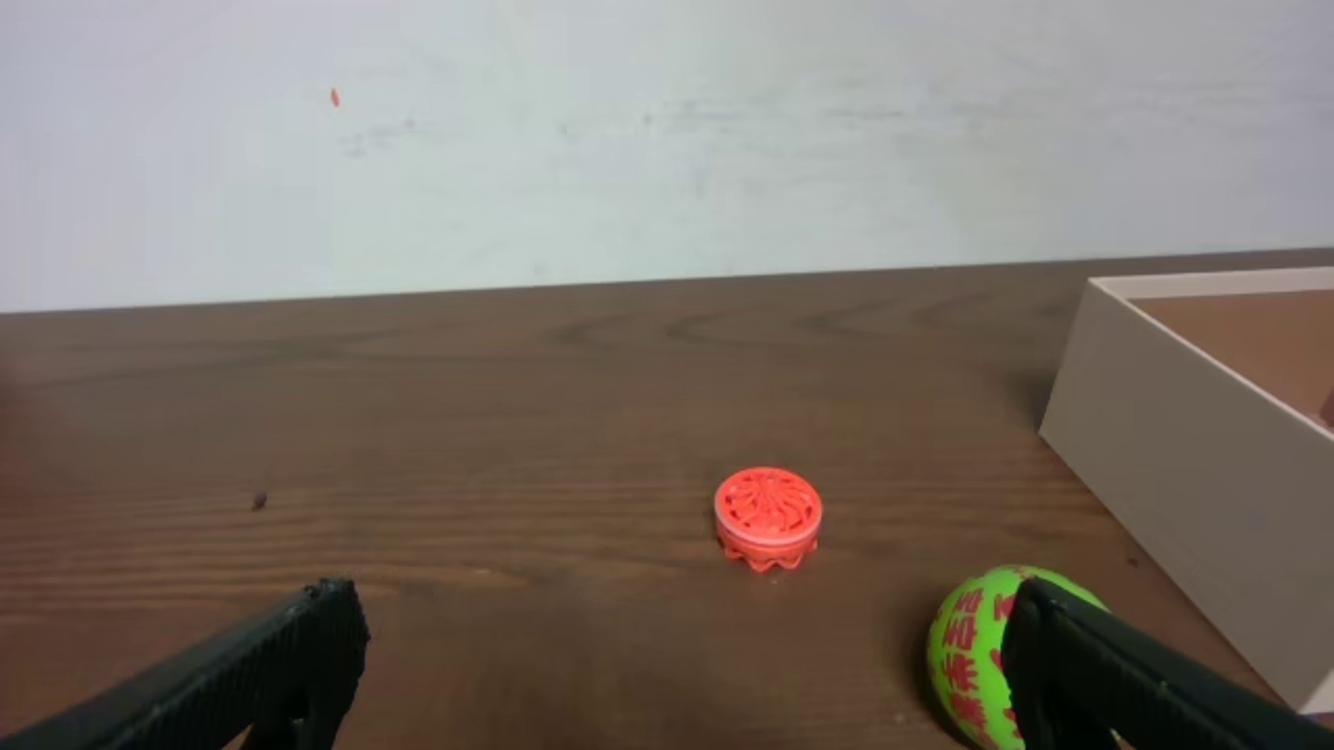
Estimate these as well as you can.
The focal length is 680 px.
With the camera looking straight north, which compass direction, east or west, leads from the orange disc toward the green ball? east
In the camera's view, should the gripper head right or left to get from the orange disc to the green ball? right
